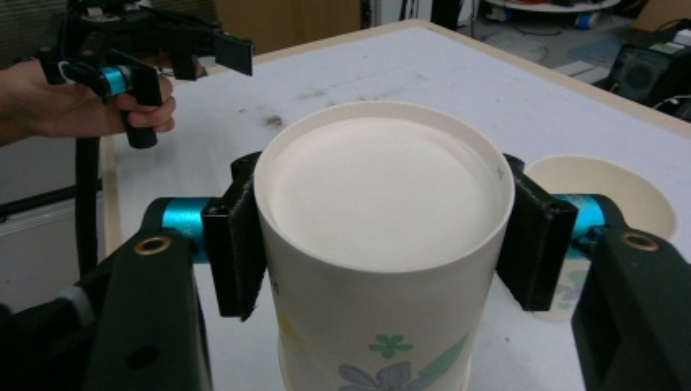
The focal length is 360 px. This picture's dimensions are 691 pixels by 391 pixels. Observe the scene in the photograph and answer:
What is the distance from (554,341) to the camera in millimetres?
206

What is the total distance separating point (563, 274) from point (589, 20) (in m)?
2.944

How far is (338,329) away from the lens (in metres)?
0.077

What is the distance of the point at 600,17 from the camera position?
2527mm

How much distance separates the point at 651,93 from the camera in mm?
1257

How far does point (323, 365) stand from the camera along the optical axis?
0.088 meters

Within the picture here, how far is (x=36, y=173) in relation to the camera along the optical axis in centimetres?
137.9

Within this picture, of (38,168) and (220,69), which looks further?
(38,168)

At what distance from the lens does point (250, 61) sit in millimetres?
270

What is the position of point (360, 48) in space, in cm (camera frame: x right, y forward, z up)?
(2.5, 56.3, 23.4)

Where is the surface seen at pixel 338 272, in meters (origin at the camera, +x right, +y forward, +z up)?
(-0.001, 0.065, -0.014)

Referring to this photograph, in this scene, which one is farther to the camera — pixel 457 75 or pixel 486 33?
pixel 486 33

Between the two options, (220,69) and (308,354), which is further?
(220,69)

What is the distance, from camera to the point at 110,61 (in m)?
0.209

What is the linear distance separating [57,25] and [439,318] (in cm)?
29.0

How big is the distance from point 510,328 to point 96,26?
0.333 m

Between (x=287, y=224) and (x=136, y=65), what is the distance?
0.185m

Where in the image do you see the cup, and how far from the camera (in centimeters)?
[383, 245], 7.2 centimeters
